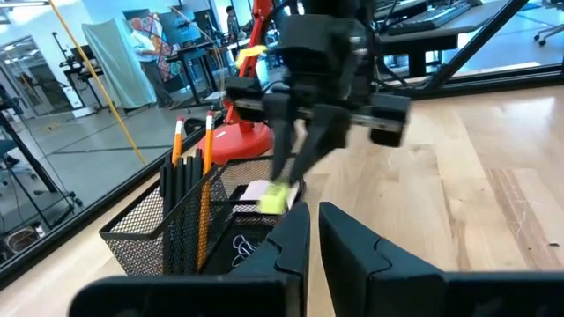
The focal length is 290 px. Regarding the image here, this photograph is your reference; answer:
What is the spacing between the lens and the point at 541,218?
25.8 centimetres

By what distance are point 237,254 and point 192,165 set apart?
10.3 cm

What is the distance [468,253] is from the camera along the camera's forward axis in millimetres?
243

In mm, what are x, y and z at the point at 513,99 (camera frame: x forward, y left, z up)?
(502, -407, 113)

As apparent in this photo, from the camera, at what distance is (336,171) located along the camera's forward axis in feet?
1.363

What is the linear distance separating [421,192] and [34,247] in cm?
50.8

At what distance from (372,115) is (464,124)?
292 mm

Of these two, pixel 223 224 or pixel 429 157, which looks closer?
pixel 223 224

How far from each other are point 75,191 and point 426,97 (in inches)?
123.67

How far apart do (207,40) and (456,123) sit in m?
4.265

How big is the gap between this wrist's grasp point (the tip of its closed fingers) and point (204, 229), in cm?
17.9

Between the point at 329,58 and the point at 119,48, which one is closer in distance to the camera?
the point at 329,58

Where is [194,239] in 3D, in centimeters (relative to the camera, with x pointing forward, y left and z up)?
(24.8, 7.8, -6.7)

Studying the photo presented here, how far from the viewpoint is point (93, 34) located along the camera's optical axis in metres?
4.381

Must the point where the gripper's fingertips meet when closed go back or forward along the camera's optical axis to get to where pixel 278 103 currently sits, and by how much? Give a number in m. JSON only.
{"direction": "forward", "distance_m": 0.155}

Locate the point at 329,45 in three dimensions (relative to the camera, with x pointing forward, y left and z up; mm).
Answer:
(227, -36, 94)

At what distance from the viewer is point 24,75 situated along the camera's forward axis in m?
4.002

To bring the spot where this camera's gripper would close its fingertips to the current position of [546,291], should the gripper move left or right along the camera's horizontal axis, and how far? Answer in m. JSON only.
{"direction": "right", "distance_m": 0.022}

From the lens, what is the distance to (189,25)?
13.354 feet

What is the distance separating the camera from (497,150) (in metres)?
0.372

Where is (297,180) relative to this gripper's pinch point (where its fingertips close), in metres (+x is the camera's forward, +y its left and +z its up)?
(0.137, -0.001, 0.004)

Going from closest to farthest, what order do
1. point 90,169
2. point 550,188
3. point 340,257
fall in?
point 340,257 → point 550,188 → point 90,169

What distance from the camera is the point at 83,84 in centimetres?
446.7

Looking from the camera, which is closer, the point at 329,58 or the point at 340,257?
the point at 340,257

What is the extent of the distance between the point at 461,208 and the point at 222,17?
4.520 m

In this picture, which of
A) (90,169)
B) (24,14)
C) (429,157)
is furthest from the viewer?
(24,14)

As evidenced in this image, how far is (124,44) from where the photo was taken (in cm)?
437.0
